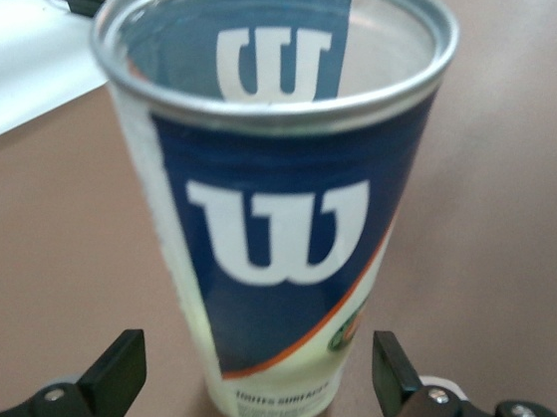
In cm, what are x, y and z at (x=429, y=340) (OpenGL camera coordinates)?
(9.7, -8.5, -24.4)

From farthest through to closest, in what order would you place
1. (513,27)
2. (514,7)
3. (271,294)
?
(514,7), (513,27), (271,294)

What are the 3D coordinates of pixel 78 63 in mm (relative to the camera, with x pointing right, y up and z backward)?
(-264, 192, -507)

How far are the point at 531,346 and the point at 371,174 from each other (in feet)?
0.747

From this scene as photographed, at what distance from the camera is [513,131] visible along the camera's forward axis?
404mm

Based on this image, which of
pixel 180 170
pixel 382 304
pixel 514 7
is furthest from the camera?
pixel 514 7

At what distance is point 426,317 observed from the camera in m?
0.255

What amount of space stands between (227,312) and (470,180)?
0.308m

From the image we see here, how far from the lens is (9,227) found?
1.008 ft

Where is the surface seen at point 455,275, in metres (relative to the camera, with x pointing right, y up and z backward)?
(0.130, -0.049, -0.280)

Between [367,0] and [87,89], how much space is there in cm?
42.9

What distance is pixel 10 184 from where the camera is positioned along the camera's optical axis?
0.341 metres

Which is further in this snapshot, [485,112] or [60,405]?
[485,112]

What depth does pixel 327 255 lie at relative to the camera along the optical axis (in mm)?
102

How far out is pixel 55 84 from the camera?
468mm

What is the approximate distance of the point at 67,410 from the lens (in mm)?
97

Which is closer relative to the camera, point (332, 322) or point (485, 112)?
point (332, 322)

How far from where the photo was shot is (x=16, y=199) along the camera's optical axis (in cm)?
32.9

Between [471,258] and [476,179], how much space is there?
0.097m

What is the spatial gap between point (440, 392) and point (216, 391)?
11.5 cm

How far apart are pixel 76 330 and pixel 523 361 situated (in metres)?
0.282

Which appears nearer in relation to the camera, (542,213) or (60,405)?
(60,405)

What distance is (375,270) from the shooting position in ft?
0.441
